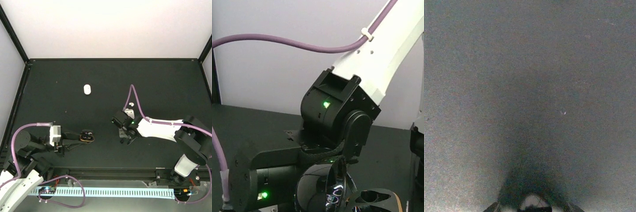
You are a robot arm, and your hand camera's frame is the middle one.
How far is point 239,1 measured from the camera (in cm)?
87.2

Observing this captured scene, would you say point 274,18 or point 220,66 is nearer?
point 274,18

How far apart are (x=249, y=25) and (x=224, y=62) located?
0.17 metres

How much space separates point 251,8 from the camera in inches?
34.05

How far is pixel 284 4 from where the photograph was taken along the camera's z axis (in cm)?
82.1

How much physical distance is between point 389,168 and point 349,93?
39.8 centimetres

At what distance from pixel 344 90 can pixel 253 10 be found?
0.69 m

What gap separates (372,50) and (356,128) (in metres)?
0.09

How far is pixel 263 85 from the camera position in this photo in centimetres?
95.6

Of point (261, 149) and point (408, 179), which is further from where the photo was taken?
point (408, 179)

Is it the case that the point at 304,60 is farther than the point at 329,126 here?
Yes

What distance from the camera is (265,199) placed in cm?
25.9

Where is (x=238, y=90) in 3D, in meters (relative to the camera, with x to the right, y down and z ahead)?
(-0.276, -0.058, 1.000)

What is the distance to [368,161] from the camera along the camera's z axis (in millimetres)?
635

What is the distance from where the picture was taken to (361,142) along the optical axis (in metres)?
0.28

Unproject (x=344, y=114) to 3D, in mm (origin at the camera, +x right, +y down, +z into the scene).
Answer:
(28, 9, 272)

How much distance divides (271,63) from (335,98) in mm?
668

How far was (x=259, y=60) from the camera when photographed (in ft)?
3.03

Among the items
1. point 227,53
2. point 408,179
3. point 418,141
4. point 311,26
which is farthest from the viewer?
point 227,53

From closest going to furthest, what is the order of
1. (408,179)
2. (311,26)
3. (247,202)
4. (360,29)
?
(247,202), (408,179), (360,29), (311,26)

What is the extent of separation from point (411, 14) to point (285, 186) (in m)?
0.24

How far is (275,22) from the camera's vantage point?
0.85 meters

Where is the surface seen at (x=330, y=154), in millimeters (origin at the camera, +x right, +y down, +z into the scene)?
(14, 49, 273)
